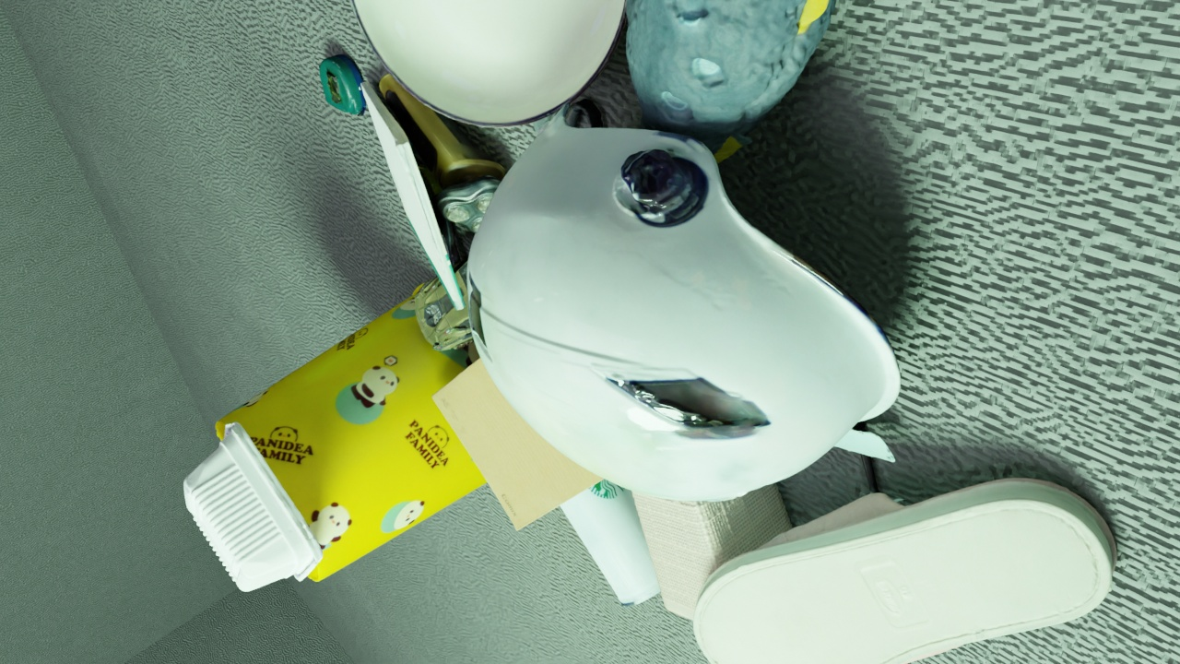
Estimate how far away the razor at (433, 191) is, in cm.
78.8
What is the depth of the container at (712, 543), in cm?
63.7
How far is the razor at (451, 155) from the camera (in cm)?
70.3
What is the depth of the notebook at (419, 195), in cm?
74.5
